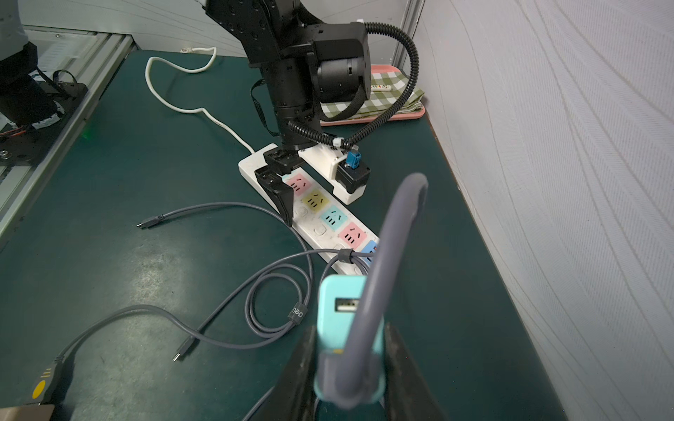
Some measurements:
The distance between the lens and the teal charger at (341, 310) is 8 cm.
The camera is separated from the point at (524, 128) by 41 cm.
From the point at (438, 53) to the point at (524, 128) it is 34 cm.
The segment joining the teal charger at (341, 310) and the point at (195, 93) has a length of 63 cm.
